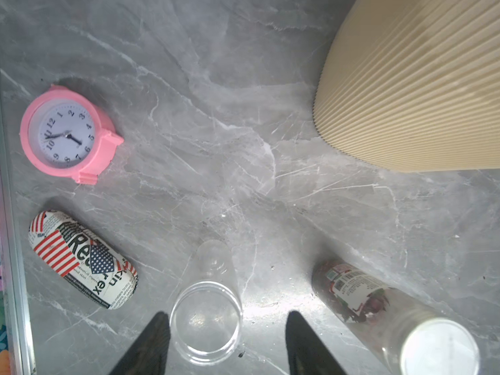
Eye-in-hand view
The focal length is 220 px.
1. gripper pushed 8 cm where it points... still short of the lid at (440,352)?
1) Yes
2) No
2
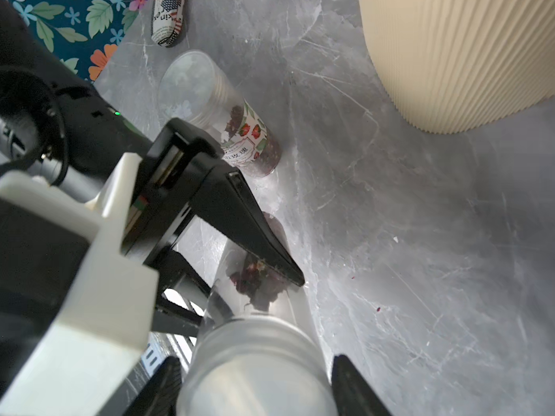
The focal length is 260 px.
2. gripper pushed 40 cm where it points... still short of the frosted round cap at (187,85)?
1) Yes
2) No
2
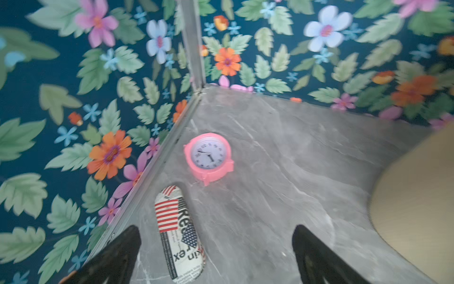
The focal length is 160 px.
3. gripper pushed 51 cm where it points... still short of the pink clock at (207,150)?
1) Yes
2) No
2
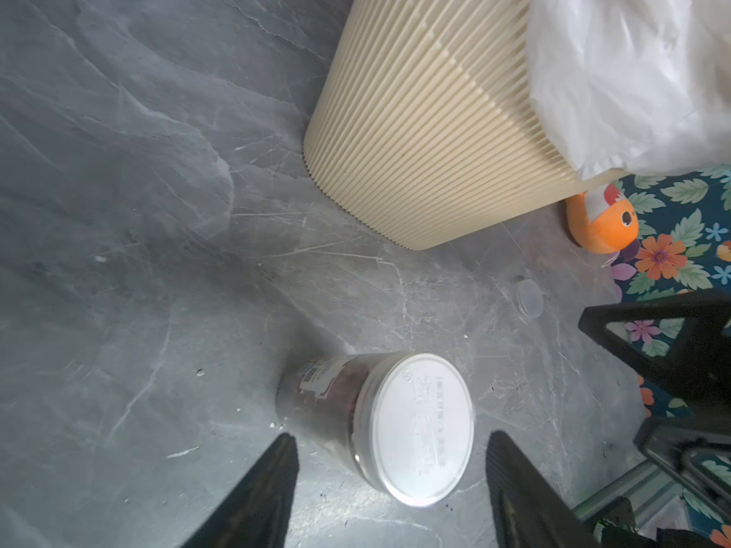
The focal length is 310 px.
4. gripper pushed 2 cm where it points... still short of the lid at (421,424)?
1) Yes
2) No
1
